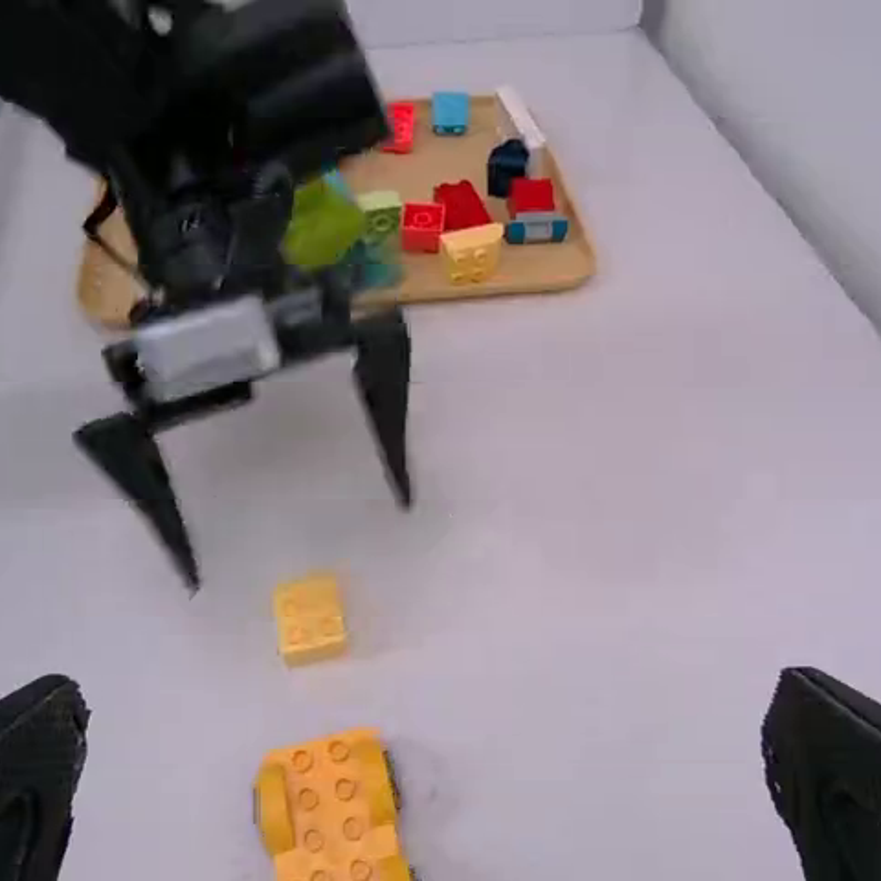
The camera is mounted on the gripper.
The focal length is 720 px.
What's the left-right separation from the fingertips to the yellow brick at (307, 606)?
left 2.4 in
how far forward must the claw go to be level with the yellow brick at (307, 606)
8.6 in
